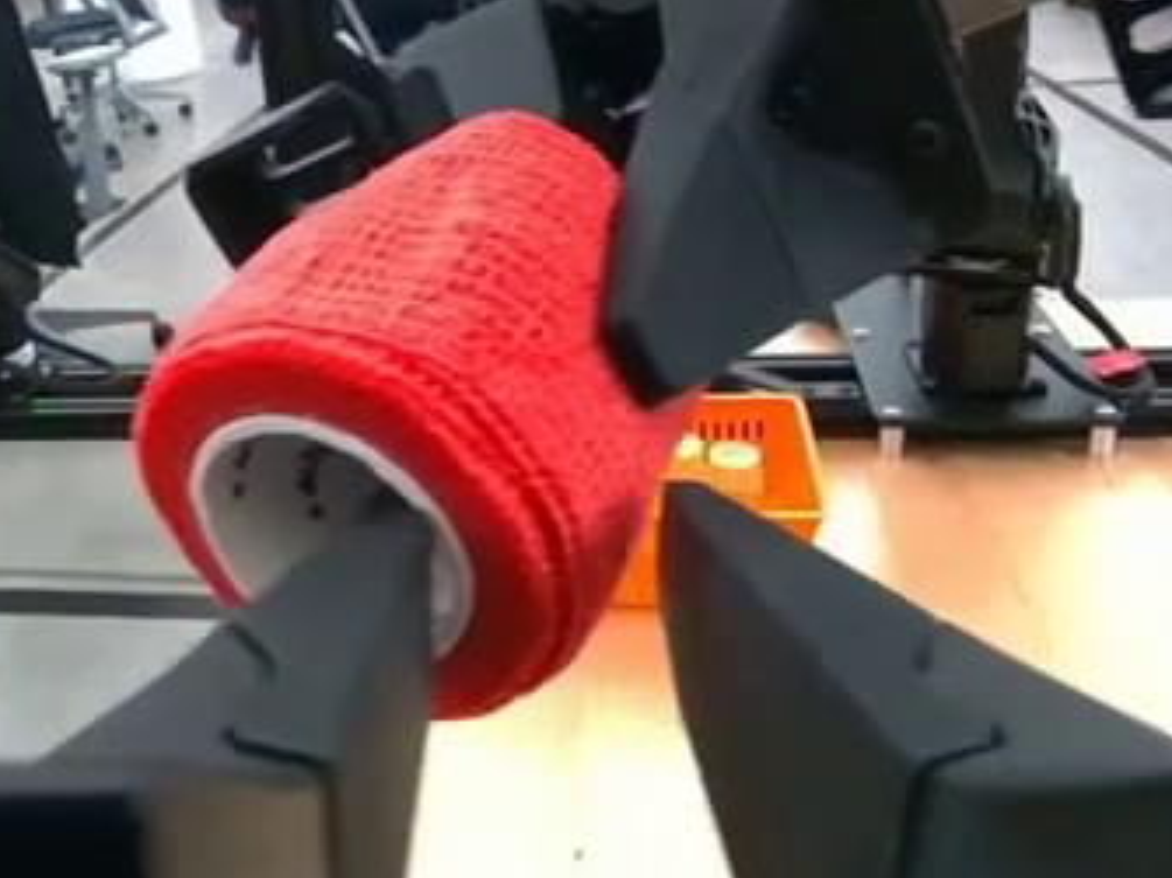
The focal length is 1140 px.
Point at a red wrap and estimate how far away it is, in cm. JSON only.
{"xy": [582, 536], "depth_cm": 10.2}
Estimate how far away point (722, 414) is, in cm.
55.4
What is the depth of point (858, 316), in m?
0.717
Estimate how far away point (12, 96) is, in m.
2.346
